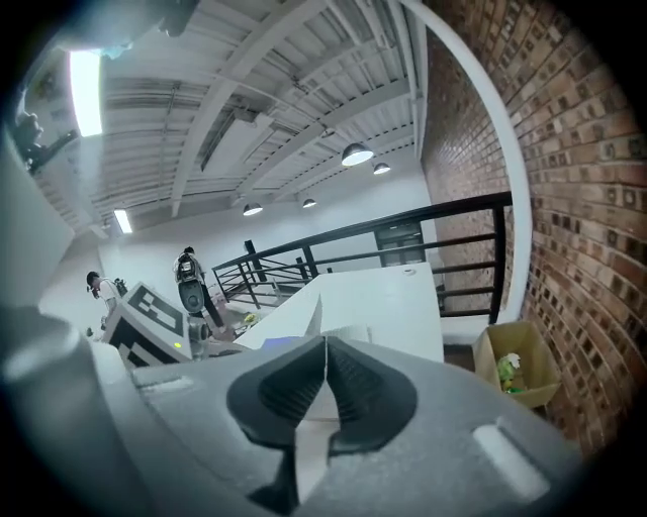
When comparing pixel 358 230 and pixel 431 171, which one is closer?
pixel 358 230

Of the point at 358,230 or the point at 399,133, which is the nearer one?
the point at 358,230

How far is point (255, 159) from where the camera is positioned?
2.981m

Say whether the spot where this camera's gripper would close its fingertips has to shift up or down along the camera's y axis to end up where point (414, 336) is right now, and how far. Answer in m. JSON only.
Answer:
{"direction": "down", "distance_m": 0.114}

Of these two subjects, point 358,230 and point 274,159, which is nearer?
point 358,230

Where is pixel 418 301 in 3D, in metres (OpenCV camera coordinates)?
(0.272, 0.118, 0.396)

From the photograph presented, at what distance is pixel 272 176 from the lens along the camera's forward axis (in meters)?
4.366

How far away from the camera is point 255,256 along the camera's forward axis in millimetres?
1913

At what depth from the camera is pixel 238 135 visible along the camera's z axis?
1.636m

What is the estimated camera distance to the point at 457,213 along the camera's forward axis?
0.693 meters

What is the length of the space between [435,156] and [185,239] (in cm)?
638.9

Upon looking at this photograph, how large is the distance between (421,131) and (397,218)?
3.448m

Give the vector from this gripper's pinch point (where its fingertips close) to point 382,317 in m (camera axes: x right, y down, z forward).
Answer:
(0.168, 0.104, 0.286)

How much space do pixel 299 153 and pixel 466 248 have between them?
13.851 ft

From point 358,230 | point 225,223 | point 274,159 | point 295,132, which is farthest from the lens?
point 225,223

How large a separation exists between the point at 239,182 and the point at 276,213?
2212mm

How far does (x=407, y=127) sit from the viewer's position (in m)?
2.992

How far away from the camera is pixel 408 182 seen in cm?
493.3

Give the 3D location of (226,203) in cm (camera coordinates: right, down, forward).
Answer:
(-320.6, -189.4, 439.3)

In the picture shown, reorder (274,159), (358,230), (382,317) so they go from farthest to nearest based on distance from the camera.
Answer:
(274,159) → (358,230) → (382,317)

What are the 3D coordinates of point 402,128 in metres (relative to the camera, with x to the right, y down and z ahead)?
(2.103, -3.530, 3.060)

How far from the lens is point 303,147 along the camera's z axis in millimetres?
2722

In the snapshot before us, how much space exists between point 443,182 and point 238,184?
16.929ft

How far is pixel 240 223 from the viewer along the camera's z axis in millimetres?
4728

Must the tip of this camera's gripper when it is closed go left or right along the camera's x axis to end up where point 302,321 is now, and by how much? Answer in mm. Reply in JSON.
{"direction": "left", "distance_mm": 65}

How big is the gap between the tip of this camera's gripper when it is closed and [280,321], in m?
0.489

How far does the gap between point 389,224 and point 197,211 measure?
5.143 metres
